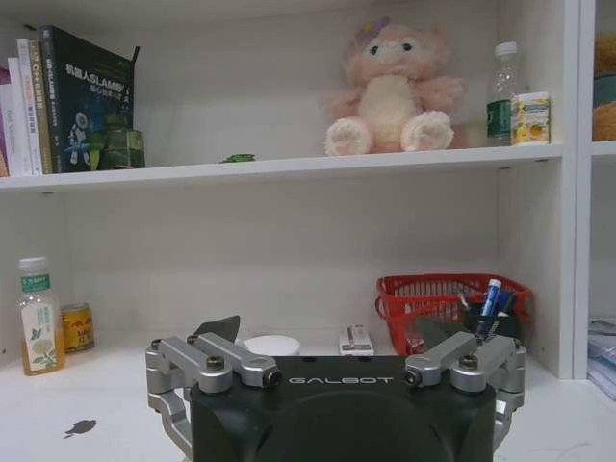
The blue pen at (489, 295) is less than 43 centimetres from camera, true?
No
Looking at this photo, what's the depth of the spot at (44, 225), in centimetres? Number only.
81.6
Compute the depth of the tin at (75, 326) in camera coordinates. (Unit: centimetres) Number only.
74.2
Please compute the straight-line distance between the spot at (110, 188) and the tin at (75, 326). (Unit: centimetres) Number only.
29.0
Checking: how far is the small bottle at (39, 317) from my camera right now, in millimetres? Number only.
657
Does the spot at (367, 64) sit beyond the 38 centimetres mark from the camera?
Yes
